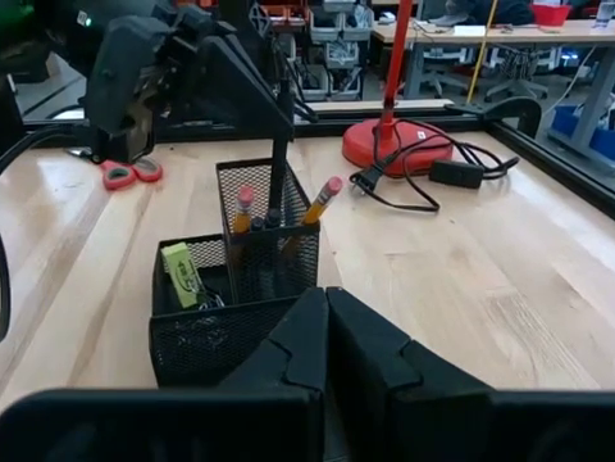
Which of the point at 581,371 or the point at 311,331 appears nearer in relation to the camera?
the point at 311,331

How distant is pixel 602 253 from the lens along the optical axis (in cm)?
39.8

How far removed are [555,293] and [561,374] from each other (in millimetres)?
88

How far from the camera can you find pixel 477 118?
0.656 meters

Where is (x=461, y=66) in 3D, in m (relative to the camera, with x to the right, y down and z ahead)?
(1.287, -1.379, 3.554)

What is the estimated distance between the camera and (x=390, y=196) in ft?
1.564

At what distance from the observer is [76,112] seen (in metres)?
0.687

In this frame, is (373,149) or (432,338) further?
(373,149)

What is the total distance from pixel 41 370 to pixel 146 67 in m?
0.210

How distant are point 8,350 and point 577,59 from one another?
4.357 metres

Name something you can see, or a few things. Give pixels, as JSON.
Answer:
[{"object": "thin dark pen", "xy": [276, 141]}, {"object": "taller pen cup", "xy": [267, 223]}]

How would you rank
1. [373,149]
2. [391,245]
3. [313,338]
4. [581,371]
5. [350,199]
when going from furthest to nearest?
1. [373,149]
2. [350,199]
3. [391,245]
4. [581,371]
5. [313,338]

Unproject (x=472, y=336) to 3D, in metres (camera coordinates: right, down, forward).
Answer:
(0.118, 0.076, 0.305)

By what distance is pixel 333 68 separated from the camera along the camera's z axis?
206.5 centimetres

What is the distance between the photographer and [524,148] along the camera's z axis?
576 millimetres

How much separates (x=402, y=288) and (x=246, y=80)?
0.204 metres

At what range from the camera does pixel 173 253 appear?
11.31 inches

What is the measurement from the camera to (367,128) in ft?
1.900
